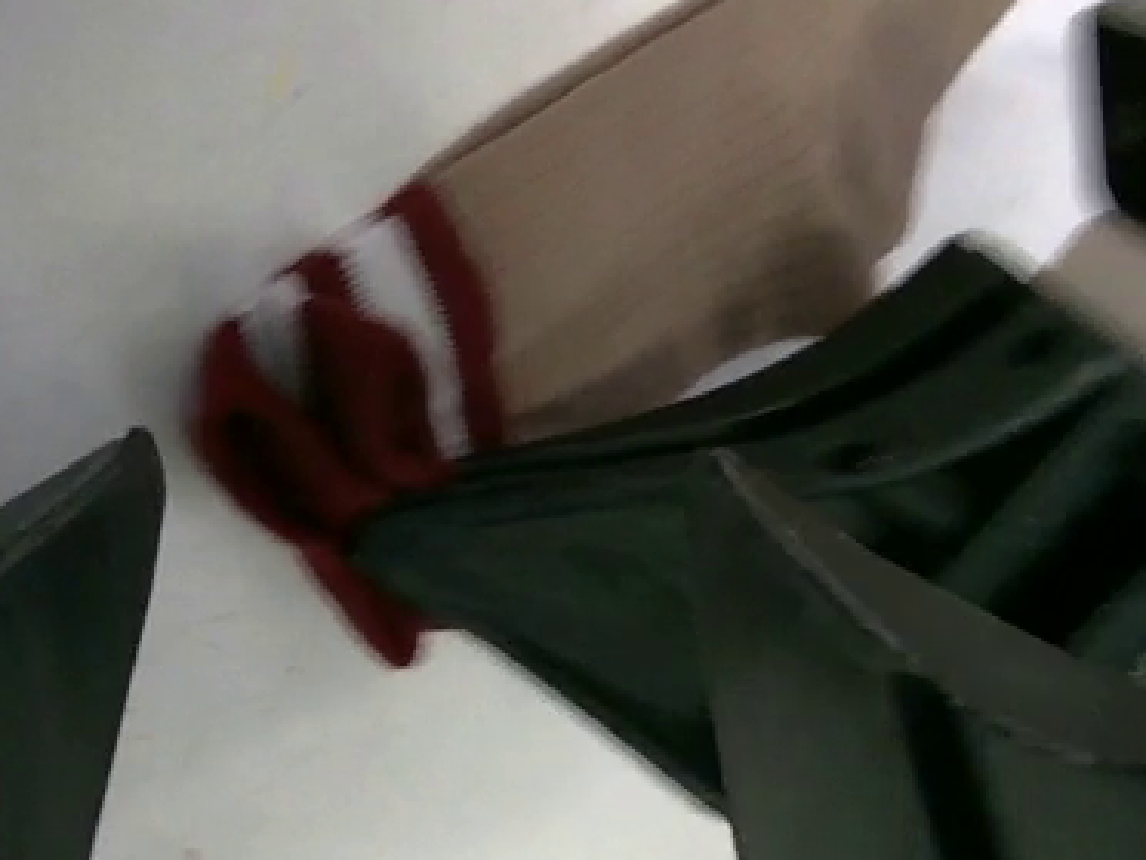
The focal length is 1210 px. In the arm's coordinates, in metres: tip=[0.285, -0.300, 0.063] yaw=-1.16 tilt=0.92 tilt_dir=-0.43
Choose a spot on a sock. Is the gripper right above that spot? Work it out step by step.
Sock: pixel (682, 204)
Where the gripper would land: (214, 372)
Offset right in the picture ≈ 0.108 m
Offset up in the picture ≈ 0.010 m
Picture right, in the arm's axes = (cos(yaw), sin(yaw)) = (cos(-1.16), sin(-1.16)) = (0.399, -0.917)
Picture up, in the arm's axes = (-sin(yaw), cos(yaw)) = (0.917, 0.399)
Move = offset right · picture right + offset up · picture up = 0.108 · (0.399, -0.917) + 0.010 · (0.917, 0.399) = (0.052, -0.095) m
Target = tip + move = (0.285, -0.300) + (0.052, -0.095) = (0.337, -0.395) m
Length of the move = √(0.052² + (-0.095)²) = 0.108 m
Lined up (within 0.02 m)? 0.108 ≥ 0.02, so no
